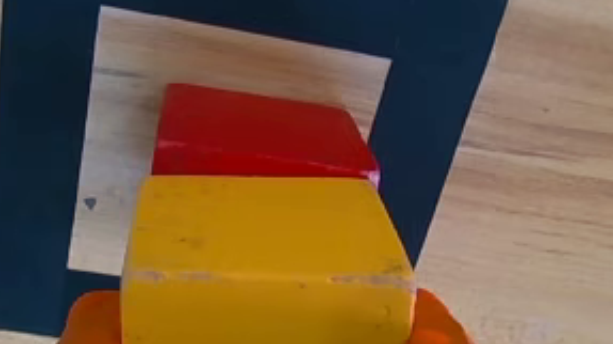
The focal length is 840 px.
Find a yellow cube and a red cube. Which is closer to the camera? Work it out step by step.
Yellow cube: at (265, 332), depth ≈ 12.2 cm
Red cube: at (261, 137), depth ≈ 15.4 cm
Compare the depths: 12.2 < 15.4
Closer: yellow cube
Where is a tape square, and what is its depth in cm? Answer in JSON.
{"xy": [37, 129], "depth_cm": 18.5}
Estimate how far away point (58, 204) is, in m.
0.193
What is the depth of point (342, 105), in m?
0.182
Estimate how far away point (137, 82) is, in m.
0.180
